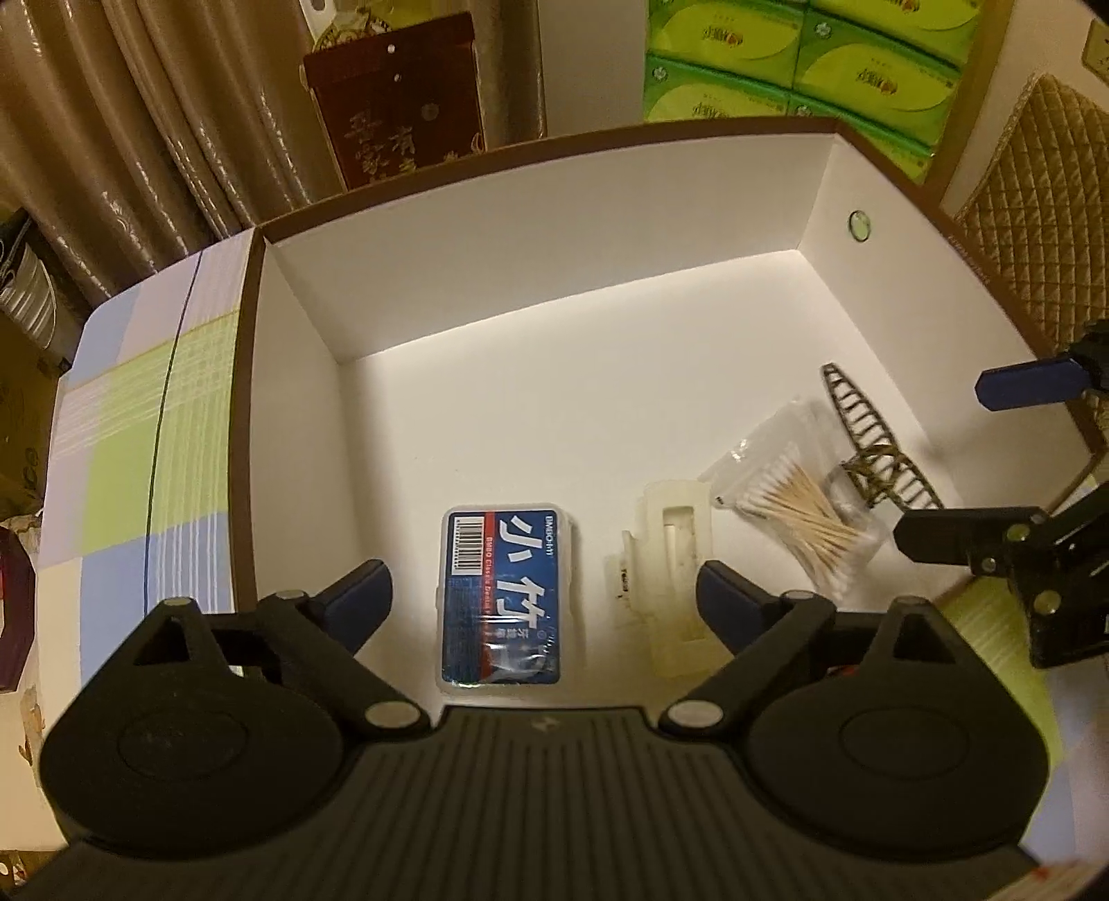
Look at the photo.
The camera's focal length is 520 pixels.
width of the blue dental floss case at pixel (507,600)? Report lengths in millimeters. About 48mm.
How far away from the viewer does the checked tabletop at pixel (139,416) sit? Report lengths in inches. About 11.2in.
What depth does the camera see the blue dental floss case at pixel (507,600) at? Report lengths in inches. About 8.0in.
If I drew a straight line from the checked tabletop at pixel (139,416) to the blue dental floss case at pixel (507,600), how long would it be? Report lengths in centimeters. About 29.7cm.
